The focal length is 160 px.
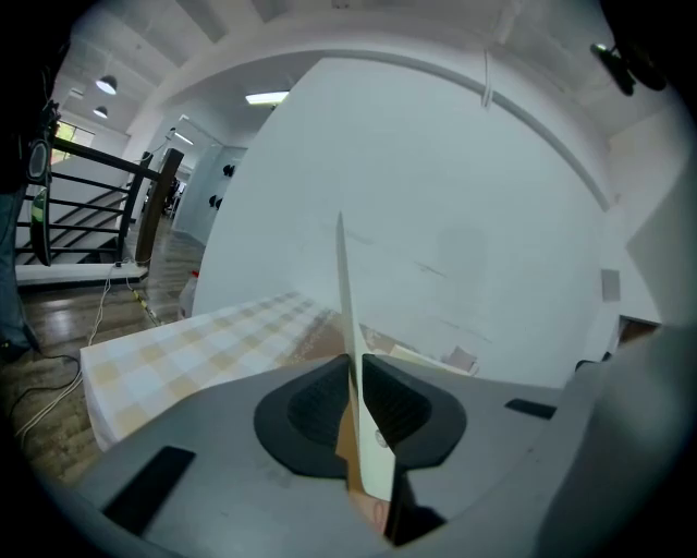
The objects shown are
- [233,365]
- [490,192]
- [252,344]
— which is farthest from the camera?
[490,192]

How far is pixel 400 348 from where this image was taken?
39.5 centimetres

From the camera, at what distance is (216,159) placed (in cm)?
278.3

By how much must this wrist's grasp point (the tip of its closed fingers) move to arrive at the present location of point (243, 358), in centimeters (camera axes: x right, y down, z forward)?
(-17.9, 7.5, 10.7)

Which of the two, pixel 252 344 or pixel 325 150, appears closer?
pixel 252 344

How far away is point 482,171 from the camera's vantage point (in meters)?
0.50

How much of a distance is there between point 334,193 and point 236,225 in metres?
0.48

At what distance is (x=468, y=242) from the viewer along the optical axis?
533mm

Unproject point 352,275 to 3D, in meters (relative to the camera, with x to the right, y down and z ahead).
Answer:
(0.002, -0.006, 0.595)

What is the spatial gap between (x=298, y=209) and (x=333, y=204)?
0.14 meters

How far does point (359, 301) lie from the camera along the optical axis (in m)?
0.59

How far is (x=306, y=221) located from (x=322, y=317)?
369 millimetres

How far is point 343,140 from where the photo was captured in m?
0.57

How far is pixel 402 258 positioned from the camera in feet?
1.87

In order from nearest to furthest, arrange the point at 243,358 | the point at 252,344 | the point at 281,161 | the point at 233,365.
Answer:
the point at 233,365 → the point at 243,358 → the point at 252,344 → the point at 281,161

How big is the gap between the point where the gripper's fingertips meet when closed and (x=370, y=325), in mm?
503

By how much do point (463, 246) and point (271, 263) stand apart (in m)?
0.75

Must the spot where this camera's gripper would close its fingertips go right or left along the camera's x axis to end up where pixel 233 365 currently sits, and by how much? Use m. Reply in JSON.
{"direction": "left", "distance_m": 0.182}

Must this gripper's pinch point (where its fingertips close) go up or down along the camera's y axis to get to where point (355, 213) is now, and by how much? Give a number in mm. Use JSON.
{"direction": "up", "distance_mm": 289}

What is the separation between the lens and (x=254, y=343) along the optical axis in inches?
10.26

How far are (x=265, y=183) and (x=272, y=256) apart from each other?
13.38 inches

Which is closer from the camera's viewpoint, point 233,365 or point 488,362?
point 233,365

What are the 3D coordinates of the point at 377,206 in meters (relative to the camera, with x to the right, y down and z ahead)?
(0.094, -0.258, 0.571)

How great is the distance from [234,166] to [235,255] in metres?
3.67

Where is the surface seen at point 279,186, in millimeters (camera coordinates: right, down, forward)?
(-309, -385, 618)

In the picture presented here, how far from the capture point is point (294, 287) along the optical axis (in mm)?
625
